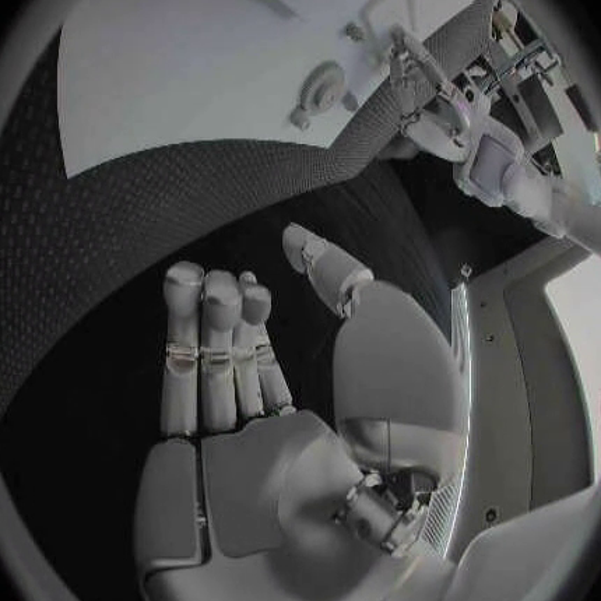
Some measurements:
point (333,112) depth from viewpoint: 23 centimeters
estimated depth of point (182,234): 22 centimeters
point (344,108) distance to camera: 24 centimeters
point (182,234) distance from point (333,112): 27 centimeters
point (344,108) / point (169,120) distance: 26 centimeters
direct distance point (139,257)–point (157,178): 10 centimeters
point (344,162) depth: 48 centimeters
